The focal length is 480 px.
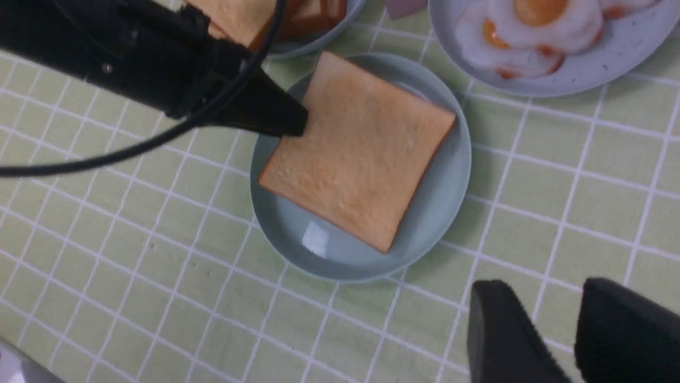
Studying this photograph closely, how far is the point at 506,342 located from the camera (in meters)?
0.082

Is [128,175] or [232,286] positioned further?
[128,175]

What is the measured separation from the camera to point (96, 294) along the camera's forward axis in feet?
1.521

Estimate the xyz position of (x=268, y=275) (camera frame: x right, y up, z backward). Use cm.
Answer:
(-7.0, -6.4, -41.1)

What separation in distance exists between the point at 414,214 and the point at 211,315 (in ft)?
0.642

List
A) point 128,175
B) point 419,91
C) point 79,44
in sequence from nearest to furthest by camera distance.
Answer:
point 79,44 → point 419,91 → point 128,175

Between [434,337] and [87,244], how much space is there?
1.158 feet

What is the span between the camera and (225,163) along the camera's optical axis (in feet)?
1.489

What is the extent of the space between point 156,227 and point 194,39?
9.02 inches

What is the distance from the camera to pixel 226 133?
0.463 meters

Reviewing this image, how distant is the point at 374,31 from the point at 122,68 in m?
0.235

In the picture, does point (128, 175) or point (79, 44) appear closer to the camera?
point (79, 44)

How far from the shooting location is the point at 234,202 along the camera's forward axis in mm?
440

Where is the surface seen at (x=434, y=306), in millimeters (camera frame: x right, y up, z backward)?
(63, -79, -361)

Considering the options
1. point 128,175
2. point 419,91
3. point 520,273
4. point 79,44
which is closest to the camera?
point 79,44

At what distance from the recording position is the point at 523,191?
36.2 centimetres

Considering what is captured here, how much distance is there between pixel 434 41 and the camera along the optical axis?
418 mm

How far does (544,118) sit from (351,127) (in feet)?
0.486

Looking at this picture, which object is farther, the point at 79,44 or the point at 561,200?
the point at 561,200

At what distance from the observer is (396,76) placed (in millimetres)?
410

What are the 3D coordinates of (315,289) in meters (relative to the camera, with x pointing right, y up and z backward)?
(-0.029, -0.073, -0.394)

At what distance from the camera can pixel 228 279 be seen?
0.422 metres

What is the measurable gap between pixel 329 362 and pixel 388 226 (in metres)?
0.117
